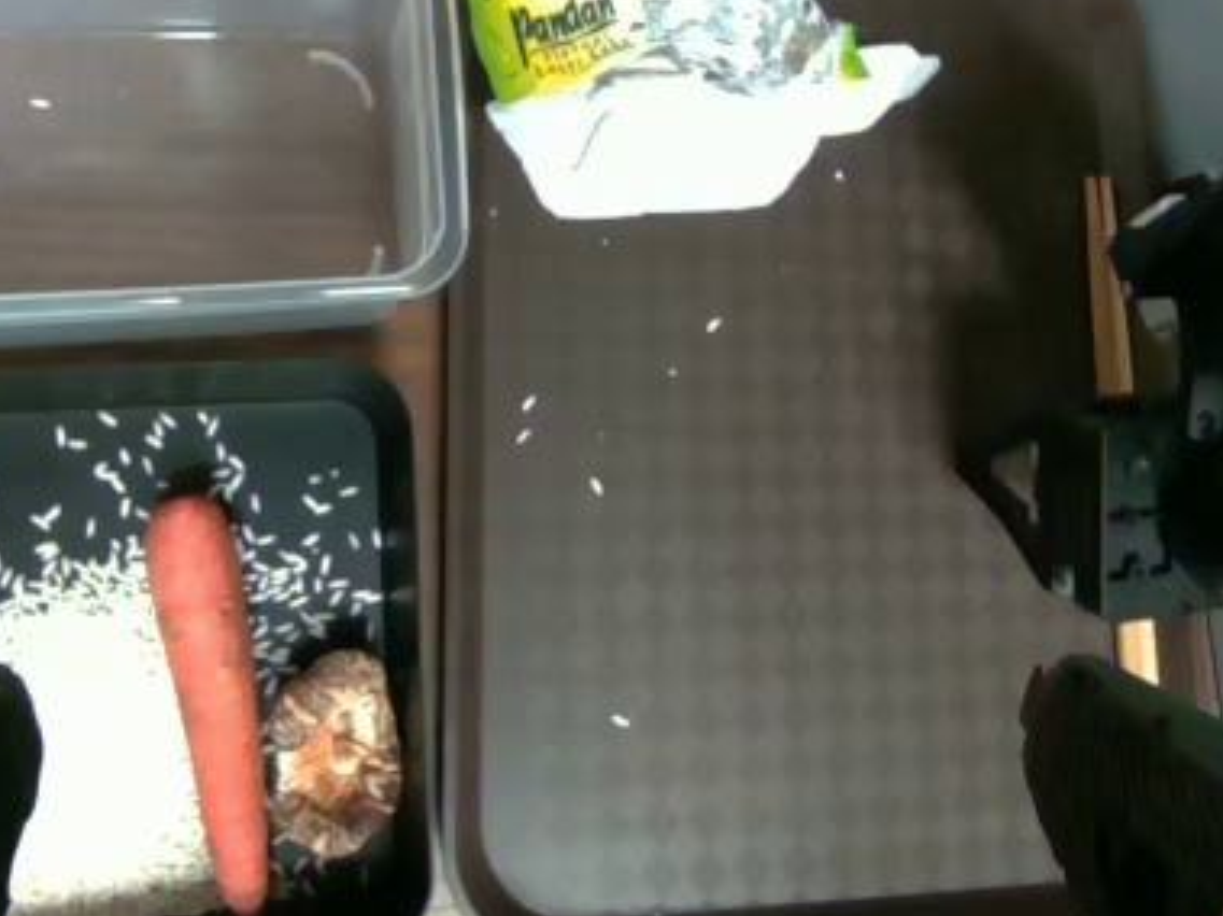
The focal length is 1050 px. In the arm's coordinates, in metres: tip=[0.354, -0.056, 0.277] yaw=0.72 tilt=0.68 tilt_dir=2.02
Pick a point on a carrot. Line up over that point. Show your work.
Carrot: at (192, 553)
Spot straight below the gripper: (362, 591)
Error right in the picture ~ -0.054 m
Error up in the picture ~ 0.013 m
Picture right, in the arm's axes = (cos(yaw), sin(yaw)) = (cos(0.72), sin(0.72)) = (0.752, 0.659)
Picture up, in the arm's axes = (-sin(yaw), cos(yaw)) = (-0.659, 0.752)
Move = error right * picture right + error up * picture up = -0.054 * (0.752, 0.659) + 0.013 * (-0.659, 0.752) = (-0.049, -0.026) m
Target = tip + move = (0.354, -0.056) + (-0.049, -0.026) = (0.305, -0.082) m
Distance to move = sqrt((-0.049)**2 + (-0.026)**2) = 0.055 m
Already lined up (within 0.02 m)? 0.055 >= 0.02, so no
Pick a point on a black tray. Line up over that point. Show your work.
Black tray: at (759, 624)
Spot straight below the gripper: (362, 591)
Error right in the picture ~ 0.147 m
Error up in the picture ~ -0.012 m
Picture right, in the arm's axes = (cos(yaw), sin(yaw)) = (cos(0.72), sin(0.72)) = (0.752, 0.659)
Picture up, in the arm's axes = (-sin(yaw), cos(yaw)) = (-0.659, 0.752)
Move = error right * picture right + error up * picture up = 0.147 * (0.752, 0.659) + (-0.012) * (-0.659, 0.752) = (0.118, 0.088) m
Target = tip + move = (0.354, -0.056) + (0.118, 0.088) = (0.472, 0.032) m
Distance to move = sqrt(0.118**2 + 0.088**2) = 0.147 m
Already lined up (within 0.02 m)? 0.147 >= 0.02, so no
